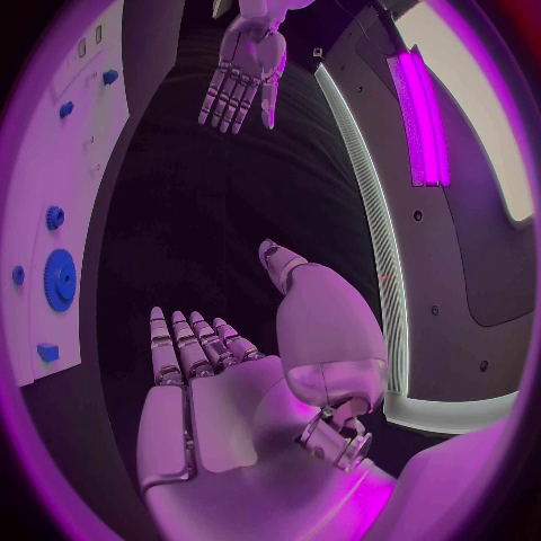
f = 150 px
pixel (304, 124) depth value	41.4 inches
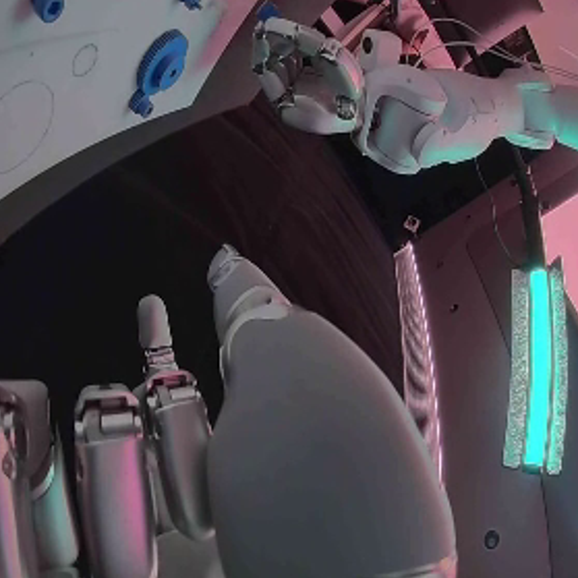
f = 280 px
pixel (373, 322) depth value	67.7 inches
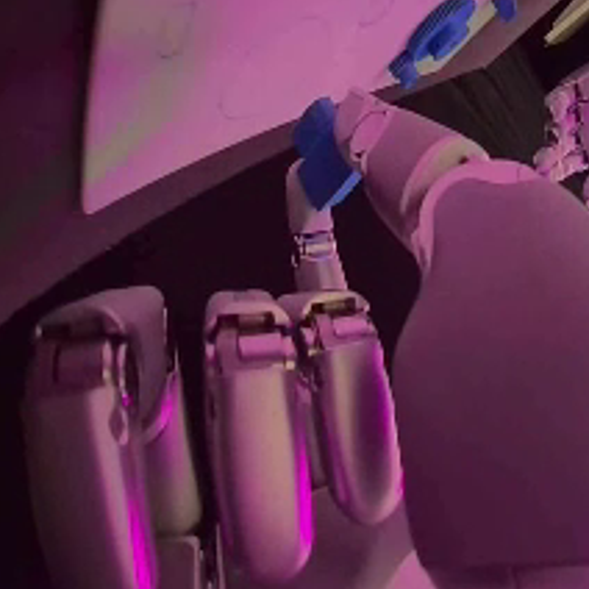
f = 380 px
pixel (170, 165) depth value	7.3 inches
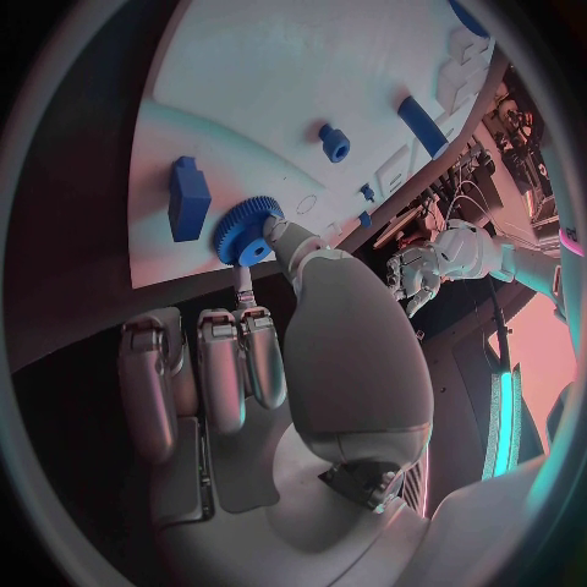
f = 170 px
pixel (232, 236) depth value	4.4 inches
